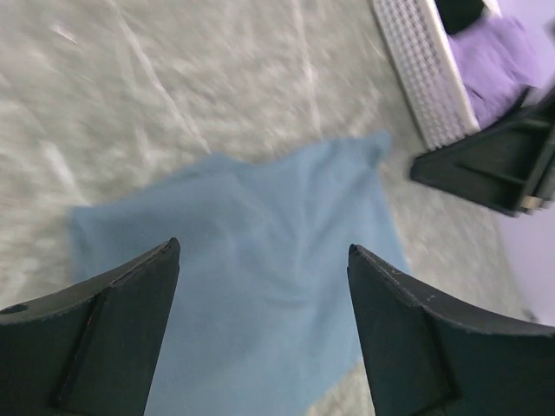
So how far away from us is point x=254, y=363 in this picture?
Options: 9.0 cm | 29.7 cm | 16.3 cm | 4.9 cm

29.7 cm

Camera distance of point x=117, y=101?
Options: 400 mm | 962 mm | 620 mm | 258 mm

258 mm

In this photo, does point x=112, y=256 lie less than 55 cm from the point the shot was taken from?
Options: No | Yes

Yes

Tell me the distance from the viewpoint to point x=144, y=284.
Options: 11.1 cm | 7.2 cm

11.1 cm

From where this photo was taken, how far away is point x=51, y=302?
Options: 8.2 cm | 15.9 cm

8.2 cm

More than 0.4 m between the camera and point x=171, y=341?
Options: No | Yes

No

